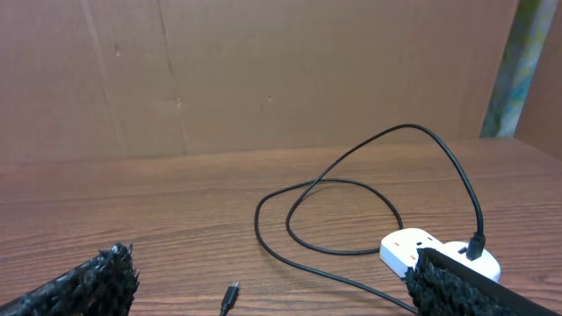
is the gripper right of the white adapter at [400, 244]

no

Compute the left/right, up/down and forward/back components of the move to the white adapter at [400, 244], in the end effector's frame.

139 mm to the right / 155 mm down / 183 mm forward

